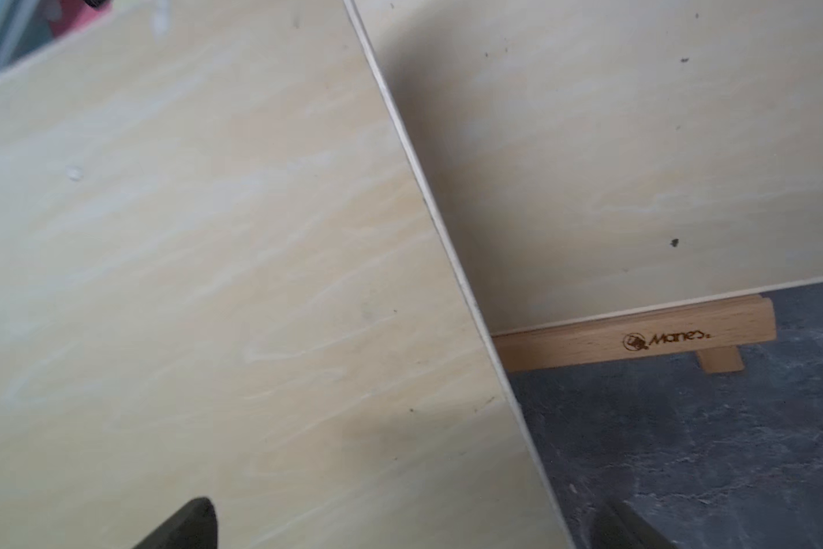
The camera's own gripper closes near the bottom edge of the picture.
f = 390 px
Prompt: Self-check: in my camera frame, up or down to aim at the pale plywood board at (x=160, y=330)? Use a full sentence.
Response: Going by the hand-eye camera, the hand must shift toward the pale plywood board at (x=160, y=330) up.

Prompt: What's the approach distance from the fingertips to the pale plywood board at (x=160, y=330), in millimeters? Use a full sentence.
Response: The pale plywood board at (x=160, y=330) lies ahead of the gripper tips, along the gripper axis, by 60 mm.

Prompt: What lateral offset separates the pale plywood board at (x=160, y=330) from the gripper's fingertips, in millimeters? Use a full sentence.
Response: Lining my fingers up with the pale plywood board at (x=160, y=330) takes a sideways move of 91 mm left.

